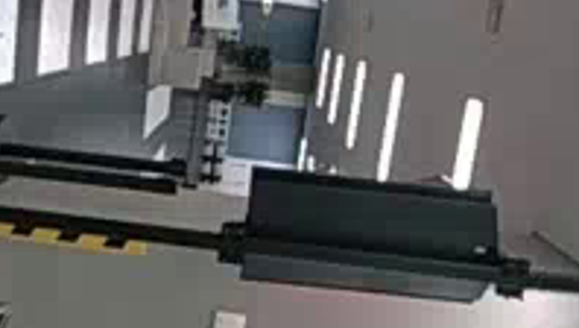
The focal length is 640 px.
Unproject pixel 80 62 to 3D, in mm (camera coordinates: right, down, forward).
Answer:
(-1317, -634, 3858)

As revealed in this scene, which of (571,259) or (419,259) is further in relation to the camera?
(571,259)

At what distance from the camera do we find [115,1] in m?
4.53

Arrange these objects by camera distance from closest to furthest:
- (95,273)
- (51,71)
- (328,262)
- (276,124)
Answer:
(328,262), (95,273), (51,71), (276,124)

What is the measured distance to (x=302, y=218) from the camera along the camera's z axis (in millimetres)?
1765

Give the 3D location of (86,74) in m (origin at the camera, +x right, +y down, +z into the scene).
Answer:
(-1.341, -0.588, 4.051)

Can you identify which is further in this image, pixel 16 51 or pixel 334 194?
pixel 16 51

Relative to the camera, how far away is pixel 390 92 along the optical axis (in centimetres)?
674.0

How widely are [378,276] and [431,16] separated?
4128 mm

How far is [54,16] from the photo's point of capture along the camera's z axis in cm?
322.6

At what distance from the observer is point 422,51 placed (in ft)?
18.59

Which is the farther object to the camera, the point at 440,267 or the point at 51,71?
the point at 51,71

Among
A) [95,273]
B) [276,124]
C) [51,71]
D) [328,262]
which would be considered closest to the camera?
[328,262]

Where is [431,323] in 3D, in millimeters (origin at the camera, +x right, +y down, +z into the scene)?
(543, 618, 2546)

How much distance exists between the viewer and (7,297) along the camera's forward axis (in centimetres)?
244.8

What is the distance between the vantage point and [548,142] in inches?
129.39

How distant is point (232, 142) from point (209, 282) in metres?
8.86

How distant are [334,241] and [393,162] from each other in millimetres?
4650

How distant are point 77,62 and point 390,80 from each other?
382.1 cm

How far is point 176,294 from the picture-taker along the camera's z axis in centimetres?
247.6

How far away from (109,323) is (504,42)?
9.277 ft

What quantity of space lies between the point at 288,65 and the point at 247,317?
335.01 inches

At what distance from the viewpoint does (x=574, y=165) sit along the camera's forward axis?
301.7 cm
